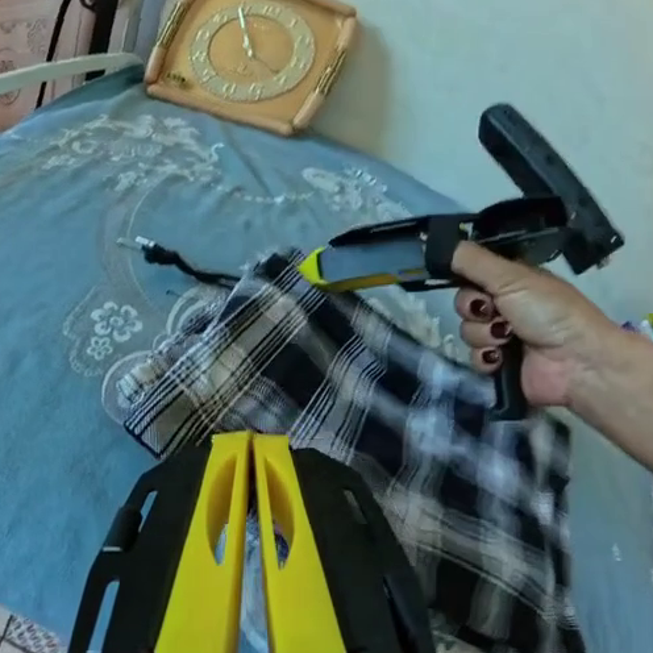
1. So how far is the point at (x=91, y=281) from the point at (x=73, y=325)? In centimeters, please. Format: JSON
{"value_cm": 7.6}
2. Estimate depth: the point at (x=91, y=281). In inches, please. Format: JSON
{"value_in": 14.8}
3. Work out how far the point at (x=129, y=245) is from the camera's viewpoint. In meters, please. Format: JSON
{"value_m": 0.447}
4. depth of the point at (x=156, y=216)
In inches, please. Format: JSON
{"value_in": 20.5}
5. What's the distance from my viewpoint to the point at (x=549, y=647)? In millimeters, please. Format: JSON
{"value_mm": 240}
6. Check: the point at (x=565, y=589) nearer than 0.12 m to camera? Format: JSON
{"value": false}
